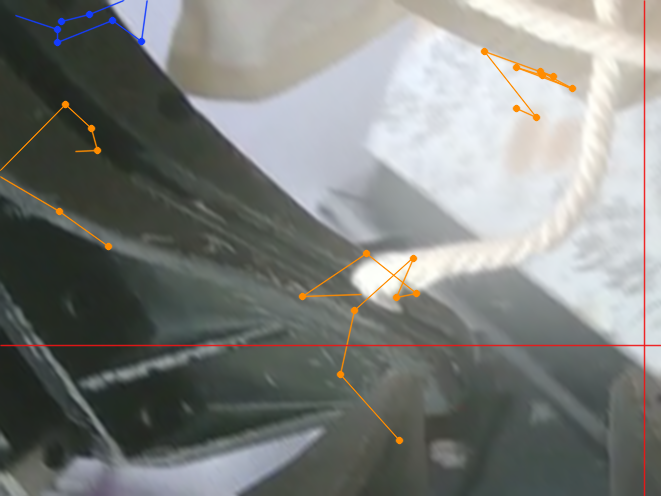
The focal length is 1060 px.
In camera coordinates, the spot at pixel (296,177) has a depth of 0.827 m.
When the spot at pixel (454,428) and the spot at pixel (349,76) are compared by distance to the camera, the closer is the spot at pixel (454,428).
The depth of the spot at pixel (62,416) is 0.236 m.
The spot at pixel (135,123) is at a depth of 0.219 m.
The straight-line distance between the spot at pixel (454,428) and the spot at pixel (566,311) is 0.084 m.
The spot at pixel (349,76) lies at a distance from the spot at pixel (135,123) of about 0.599 m.
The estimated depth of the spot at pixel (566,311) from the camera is 0.448 m.
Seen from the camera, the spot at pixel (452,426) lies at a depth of 0.492 m.
